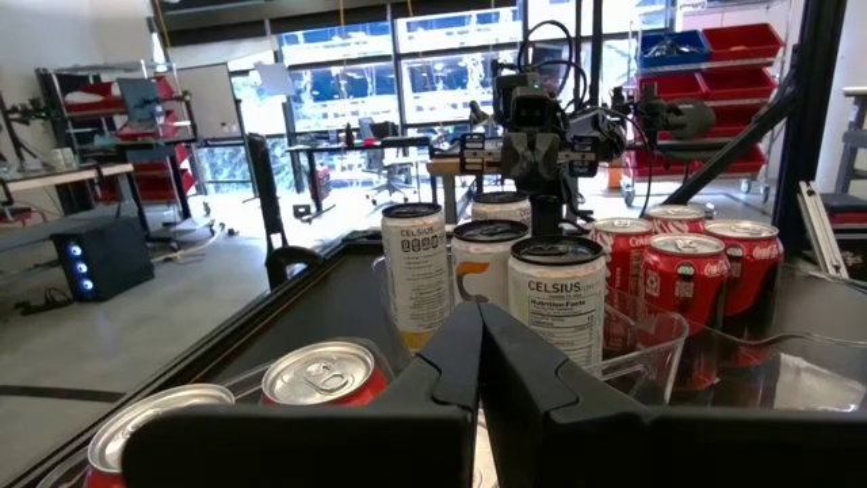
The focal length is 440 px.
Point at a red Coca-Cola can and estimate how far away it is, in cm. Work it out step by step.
Position in the image: (327, 373)
Edge pixels: (266, 373), (382, 373)
Apparent size = 382 - 266 = 116 px
True size ≈ 6.4 cm
Distance from the camera = focal length × true size / apparent size = 440 × 6.4 / 116 = 24.3 cm
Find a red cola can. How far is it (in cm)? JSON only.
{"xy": [684, 270], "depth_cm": 35.2}
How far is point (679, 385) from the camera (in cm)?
36.7
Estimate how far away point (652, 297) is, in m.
0.37
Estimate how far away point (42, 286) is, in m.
3.30
